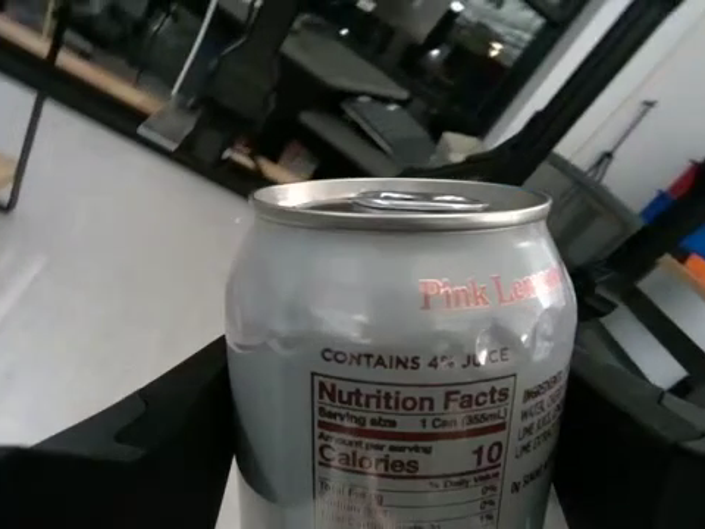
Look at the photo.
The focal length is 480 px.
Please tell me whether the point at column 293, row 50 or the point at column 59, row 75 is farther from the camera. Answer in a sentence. Checking the point at column 293, row 50 against the point at column 59, row 75, the farther from the camera turns out to be the point at column 293, row 50.
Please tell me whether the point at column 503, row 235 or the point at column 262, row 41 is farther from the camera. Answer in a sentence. Checking the point at column 503, row 235 against the point at column 262, row 41, the farther from the camera turns out to be the point at column 262, row 41.
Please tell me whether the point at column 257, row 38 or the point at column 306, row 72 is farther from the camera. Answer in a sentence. Checking the point at column 257, row 38 against the point at column 306, row 72, the farther from the camera turns out to be the point at column 306, row 72.
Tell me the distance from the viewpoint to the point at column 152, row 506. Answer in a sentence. The distance from the camera to the point at column 152, row 506 is 5.7 cm.
